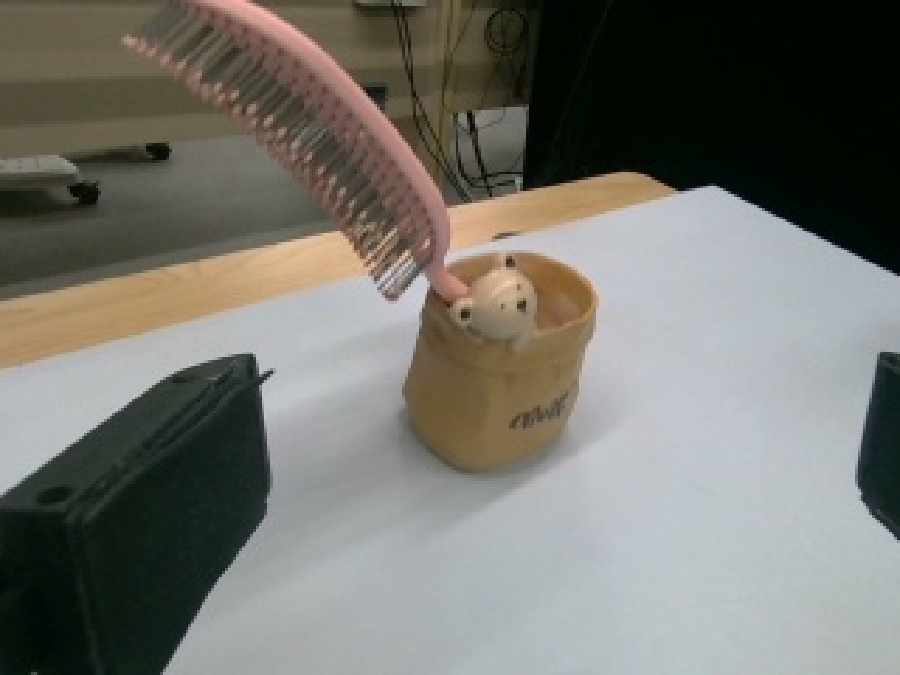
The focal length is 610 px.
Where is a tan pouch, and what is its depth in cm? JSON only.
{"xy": [487, 392], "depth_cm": 25.5}
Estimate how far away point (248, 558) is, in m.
0.234
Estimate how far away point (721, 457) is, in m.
0.315
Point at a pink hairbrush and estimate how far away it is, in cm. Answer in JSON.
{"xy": [232, 49], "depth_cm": 17.4}
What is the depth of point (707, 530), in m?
0.276
